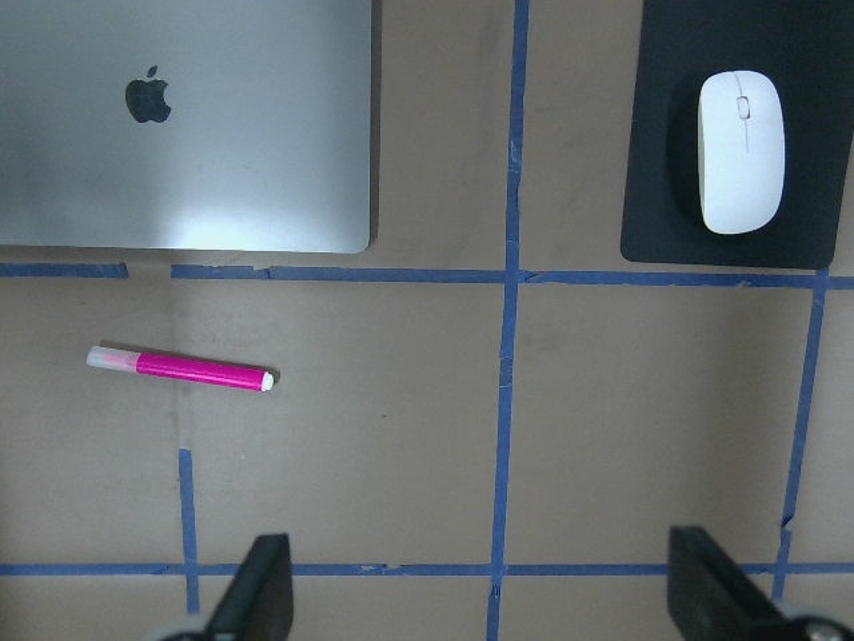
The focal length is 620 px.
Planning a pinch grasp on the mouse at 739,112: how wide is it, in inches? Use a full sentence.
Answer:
The real-world width of the mouse at 739,112 is close to 2.4 in.
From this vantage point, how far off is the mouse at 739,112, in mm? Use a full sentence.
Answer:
The estimated depth of the mouse at 739,112 from the camera is 427 mm.
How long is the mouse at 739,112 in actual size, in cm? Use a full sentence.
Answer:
At full length, the mouse at 739,112 measures close to 11.2 cm.
